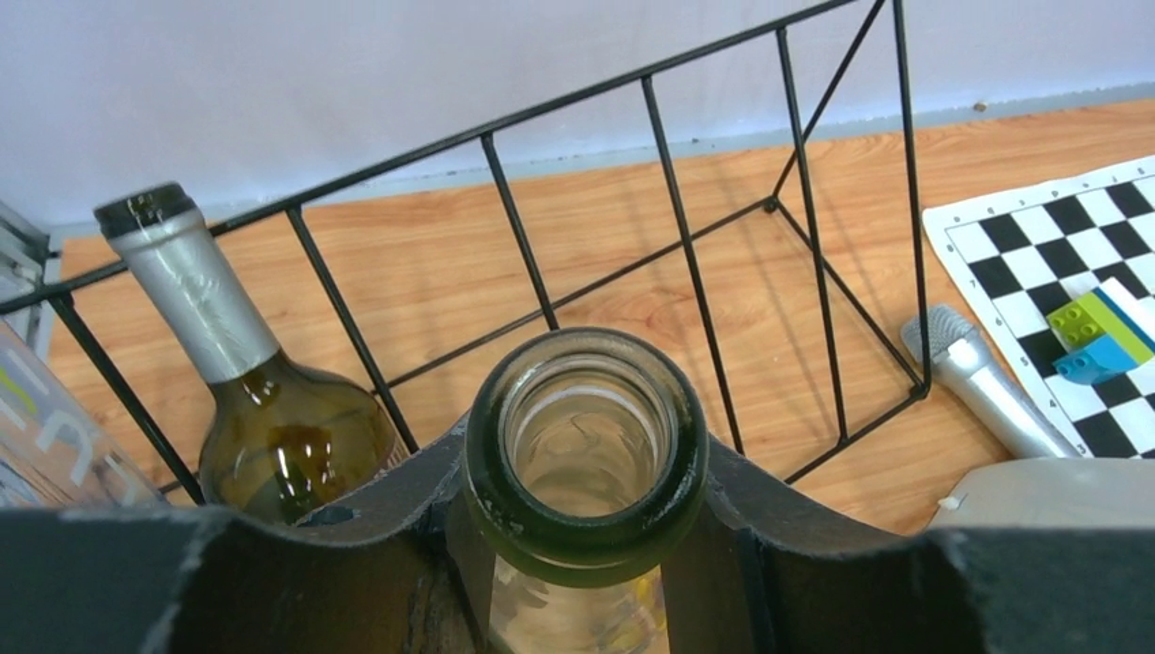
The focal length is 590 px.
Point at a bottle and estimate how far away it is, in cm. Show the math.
Location: (583, 538)
Opposite edges: (463, 490), (704, 490)
Size in the image = 704 - 463 = 241 px
True size ≈ 3.7 cm
Depth = focal length * true size / size in the image = 590 * 3.7 / 241 = 9.1 cm
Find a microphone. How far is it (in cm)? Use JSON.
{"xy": [969, 368], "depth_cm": 42.1}
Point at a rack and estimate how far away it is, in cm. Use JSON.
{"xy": [53, 293], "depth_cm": 20.7}
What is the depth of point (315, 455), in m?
0.23
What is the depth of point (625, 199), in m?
0.51
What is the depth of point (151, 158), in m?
0.43
